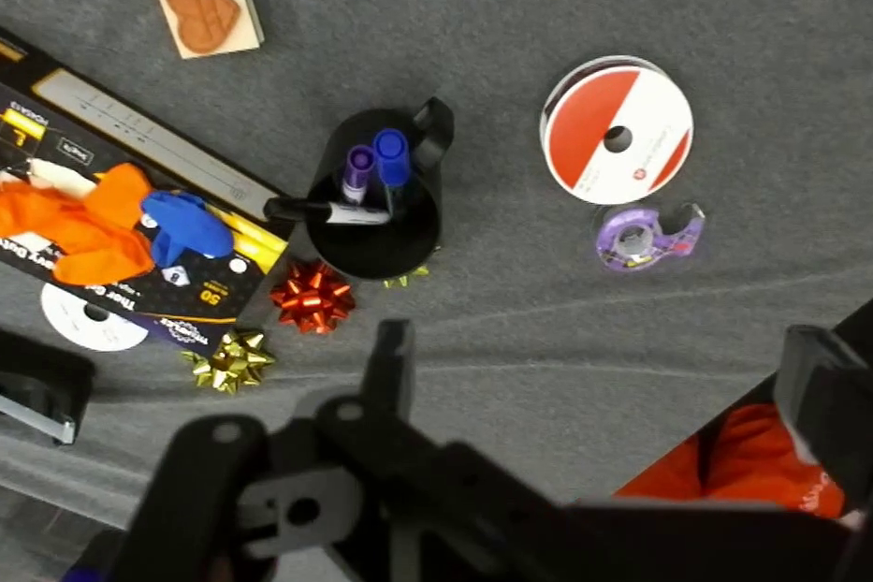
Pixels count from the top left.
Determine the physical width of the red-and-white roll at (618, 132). 3.9in
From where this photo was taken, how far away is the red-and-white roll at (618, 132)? 18.5in
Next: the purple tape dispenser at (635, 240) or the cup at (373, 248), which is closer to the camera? the cup
